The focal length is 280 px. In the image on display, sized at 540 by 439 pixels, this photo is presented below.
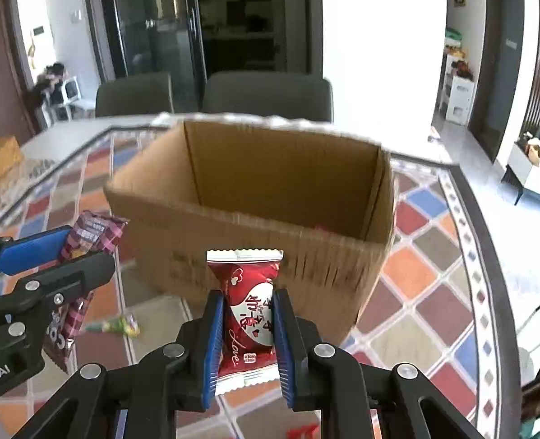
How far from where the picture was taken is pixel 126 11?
4.257 ft

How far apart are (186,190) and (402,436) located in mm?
344

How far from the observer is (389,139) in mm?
608

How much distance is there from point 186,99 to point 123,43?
67.0cm

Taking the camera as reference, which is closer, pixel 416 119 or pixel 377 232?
pixel 377 232

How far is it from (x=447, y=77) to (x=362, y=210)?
3.69 m

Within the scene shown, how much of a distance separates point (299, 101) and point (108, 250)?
67.6 centimetres

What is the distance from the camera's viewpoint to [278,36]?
1387 millimetres

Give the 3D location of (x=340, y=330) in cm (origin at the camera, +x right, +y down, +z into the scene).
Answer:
(6.2, 9.5, 22.2)

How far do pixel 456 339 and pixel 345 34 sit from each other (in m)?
1.31

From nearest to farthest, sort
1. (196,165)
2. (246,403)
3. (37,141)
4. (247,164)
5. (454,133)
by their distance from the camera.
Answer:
1. (246,403)
2. (247,164)
3. (196,165)
4. (37,141)
5. (454,133)

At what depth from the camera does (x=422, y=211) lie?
1.333 feet

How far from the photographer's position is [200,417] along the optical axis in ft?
0.65

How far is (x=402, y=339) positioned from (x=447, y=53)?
12.783ft

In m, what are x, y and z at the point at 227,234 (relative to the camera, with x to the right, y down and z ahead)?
(-0.028, 0.010, 0.183)

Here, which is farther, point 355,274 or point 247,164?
point 247,164

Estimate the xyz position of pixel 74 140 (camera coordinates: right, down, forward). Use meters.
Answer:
(-0.624, -0.261, 0.707)

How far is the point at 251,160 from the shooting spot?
0.31m

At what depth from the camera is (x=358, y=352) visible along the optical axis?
24.7cm

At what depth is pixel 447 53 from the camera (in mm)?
2564

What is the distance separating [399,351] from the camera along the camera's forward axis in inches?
9.57

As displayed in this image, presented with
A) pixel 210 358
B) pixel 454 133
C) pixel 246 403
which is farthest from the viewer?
pixel 454 133

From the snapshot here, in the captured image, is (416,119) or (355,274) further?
(416,119)
